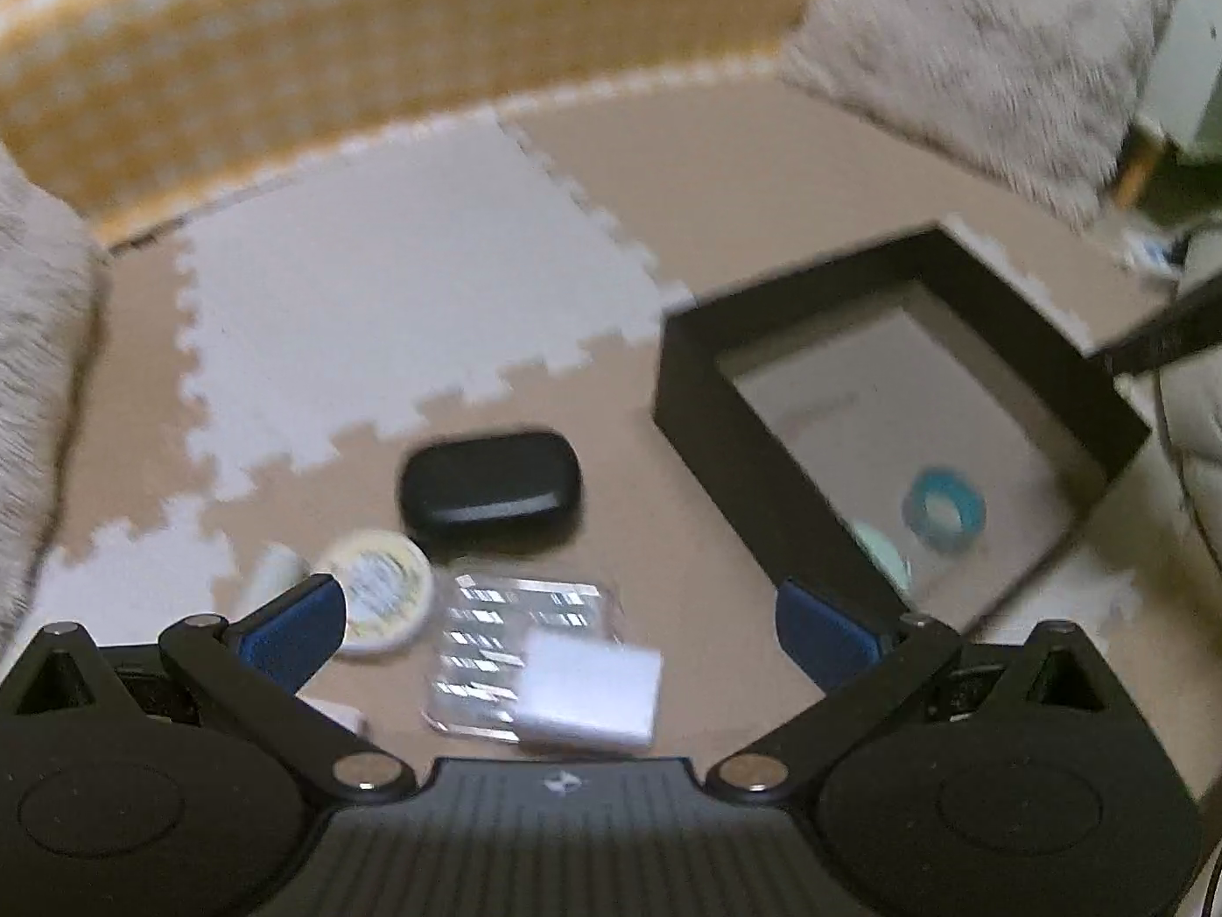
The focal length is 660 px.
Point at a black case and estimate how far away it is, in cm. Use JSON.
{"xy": [490, 490], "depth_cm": 26.7}
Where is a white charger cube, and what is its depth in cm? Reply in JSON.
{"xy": [593, 691], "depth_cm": 20.3}
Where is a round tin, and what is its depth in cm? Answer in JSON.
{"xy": [379, 591], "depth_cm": 25.2}
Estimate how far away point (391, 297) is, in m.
0.388
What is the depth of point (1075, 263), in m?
0.431
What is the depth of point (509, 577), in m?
0.269
